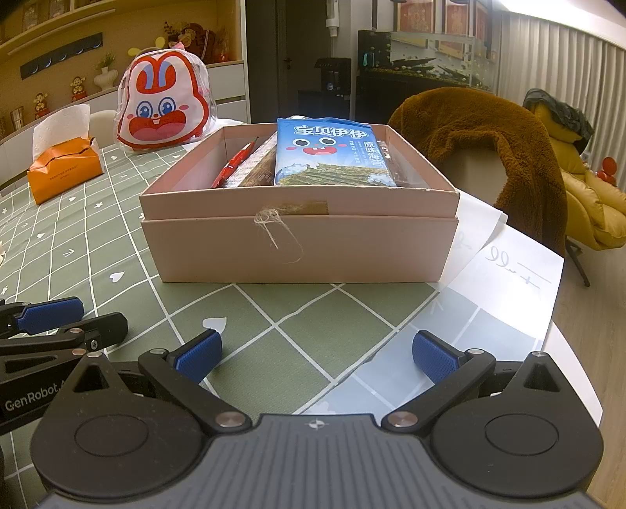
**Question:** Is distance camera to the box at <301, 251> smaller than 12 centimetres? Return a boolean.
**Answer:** False

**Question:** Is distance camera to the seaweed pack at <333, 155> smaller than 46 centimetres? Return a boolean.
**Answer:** True

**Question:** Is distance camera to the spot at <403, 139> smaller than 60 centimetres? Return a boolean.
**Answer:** True

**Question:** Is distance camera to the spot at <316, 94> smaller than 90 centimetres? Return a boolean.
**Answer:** False

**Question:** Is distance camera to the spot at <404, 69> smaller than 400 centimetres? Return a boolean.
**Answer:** True

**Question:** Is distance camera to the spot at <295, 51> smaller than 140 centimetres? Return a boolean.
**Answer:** False

